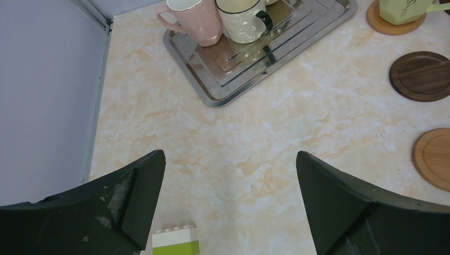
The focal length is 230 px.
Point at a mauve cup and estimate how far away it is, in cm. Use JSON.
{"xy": [196, 13], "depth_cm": 40.3}
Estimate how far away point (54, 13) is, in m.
0.509
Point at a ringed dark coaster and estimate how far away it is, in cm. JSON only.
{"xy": [419, 71], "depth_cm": 36.1}
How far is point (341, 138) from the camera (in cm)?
36.2
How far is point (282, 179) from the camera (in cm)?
36.3
